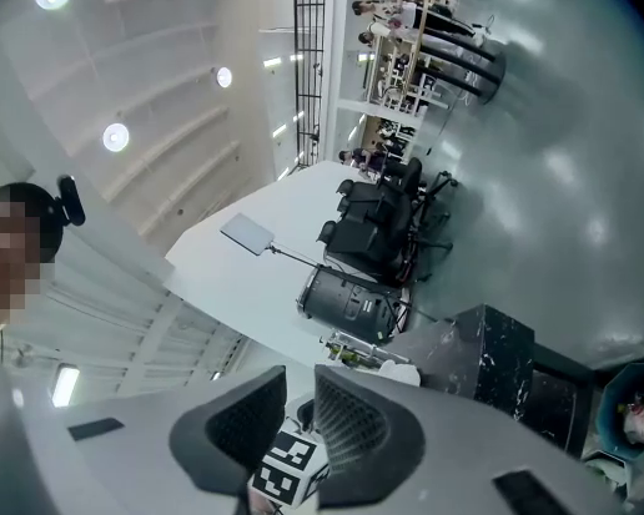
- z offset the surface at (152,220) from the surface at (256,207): 0.96 m
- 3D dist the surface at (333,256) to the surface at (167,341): 2.79 m
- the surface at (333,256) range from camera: 2.51 m
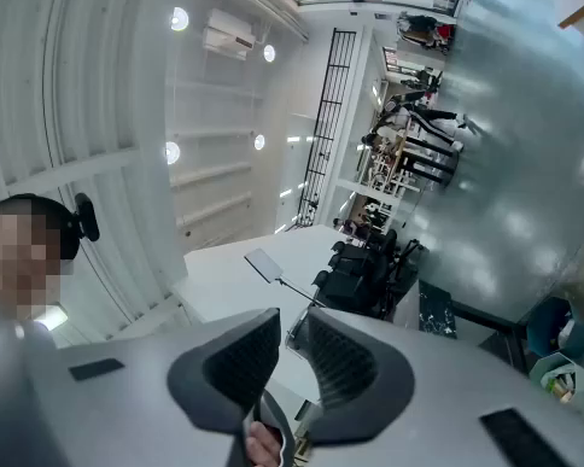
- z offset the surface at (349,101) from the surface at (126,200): 3.74 m
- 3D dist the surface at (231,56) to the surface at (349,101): 4.02 m
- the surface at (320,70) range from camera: 5.06 m
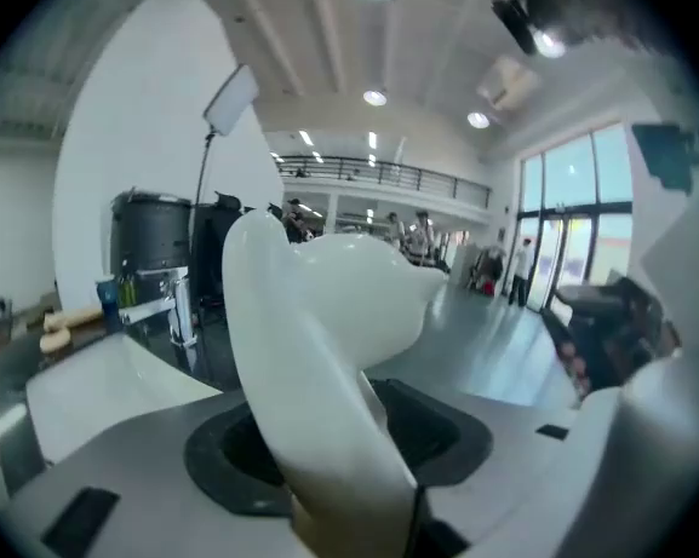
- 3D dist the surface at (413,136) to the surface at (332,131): 2.95 m
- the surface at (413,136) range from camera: 5.45 m
